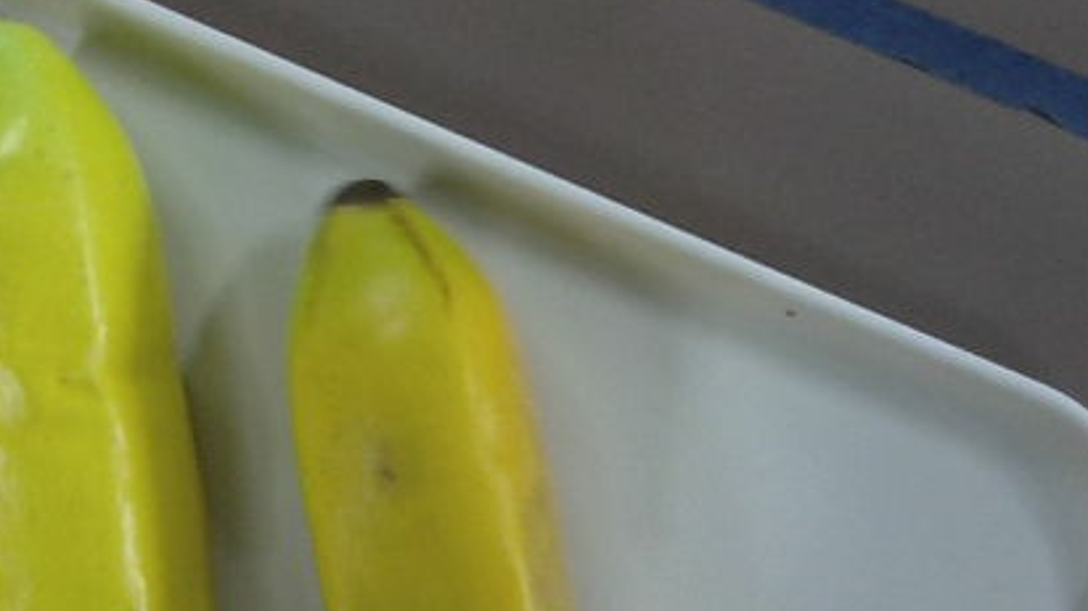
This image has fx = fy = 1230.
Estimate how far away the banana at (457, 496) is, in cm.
17.6
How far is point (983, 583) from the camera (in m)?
0.198
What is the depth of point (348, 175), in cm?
20.4
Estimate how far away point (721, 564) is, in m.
0.199
